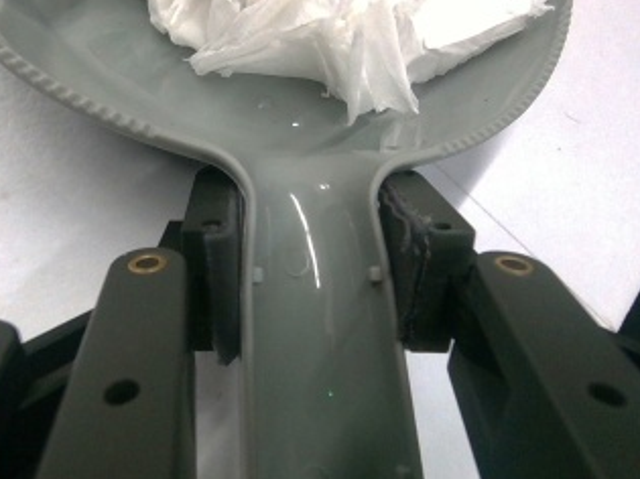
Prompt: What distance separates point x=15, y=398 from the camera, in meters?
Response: approx. 0.056 m

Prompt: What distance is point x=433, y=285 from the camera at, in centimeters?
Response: approx. 8.4 cm

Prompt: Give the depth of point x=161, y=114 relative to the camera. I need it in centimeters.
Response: approx. 10.7 cm

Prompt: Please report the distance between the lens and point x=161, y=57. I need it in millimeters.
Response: approx. 115 mm

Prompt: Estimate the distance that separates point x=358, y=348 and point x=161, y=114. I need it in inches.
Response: approx. 2.9 in

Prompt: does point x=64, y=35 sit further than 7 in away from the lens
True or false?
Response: false

